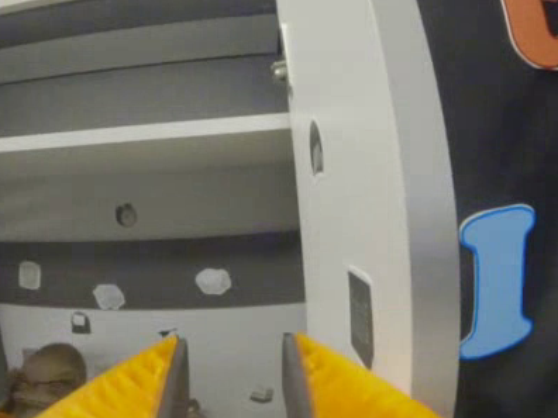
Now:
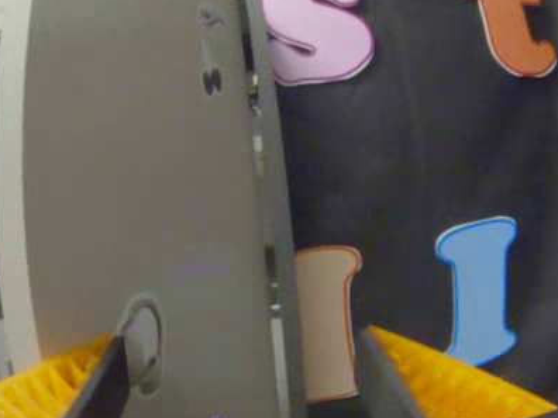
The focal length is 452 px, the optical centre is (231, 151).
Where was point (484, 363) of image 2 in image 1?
[494, 353]
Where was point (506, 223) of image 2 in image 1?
[525, 211]
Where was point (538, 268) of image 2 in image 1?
[554, 257]
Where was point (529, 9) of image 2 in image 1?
[547, 4]
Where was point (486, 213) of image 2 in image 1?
[508, 200]
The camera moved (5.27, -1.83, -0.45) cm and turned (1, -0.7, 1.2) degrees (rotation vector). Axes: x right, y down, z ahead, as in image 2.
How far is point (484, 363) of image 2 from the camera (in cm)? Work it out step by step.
Same point in image 1: (494, 353)
Lens distortion: too large to triangulate
Estimated depth ≈ 60.6 cm
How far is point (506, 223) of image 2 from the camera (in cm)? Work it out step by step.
Same point in image 1: (525, 211)
Lens distortion: too large to triangulate
Estimated depth ≈ 62.9 cm
